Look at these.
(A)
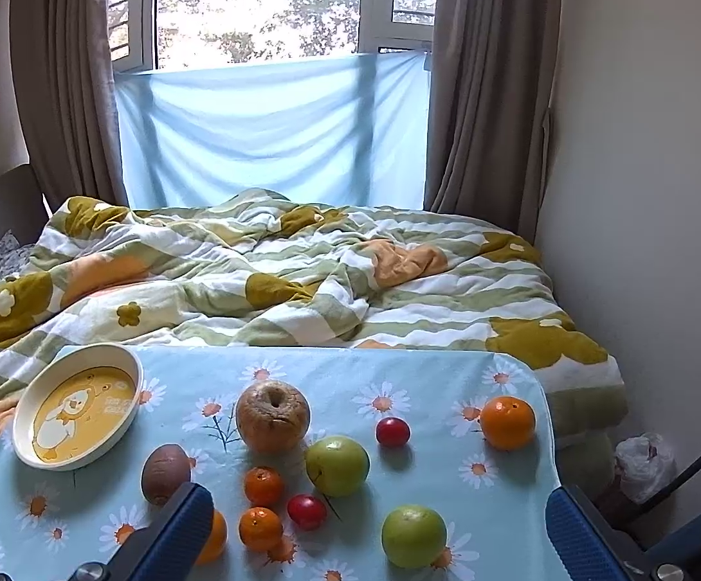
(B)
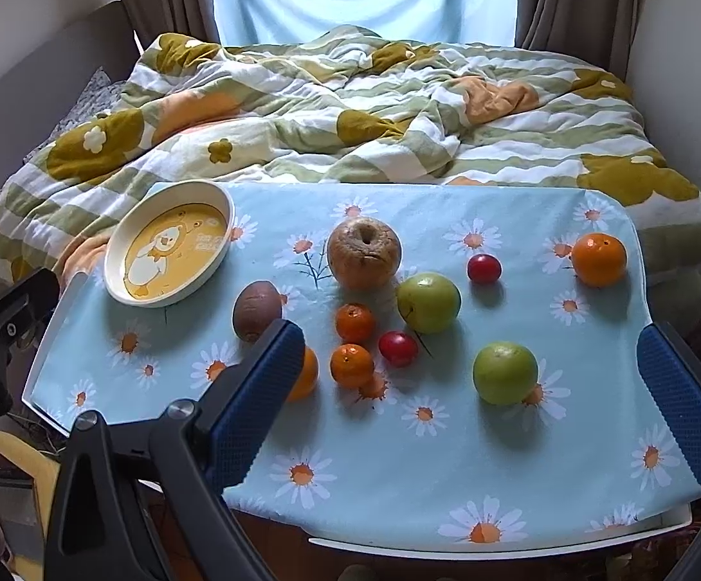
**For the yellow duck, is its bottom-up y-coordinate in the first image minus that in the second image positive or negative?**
negative

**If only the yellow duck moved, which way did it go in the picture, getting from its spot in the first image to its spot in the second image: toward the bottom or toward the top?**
toward the top

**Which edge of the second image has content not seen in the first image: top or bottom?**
bottom

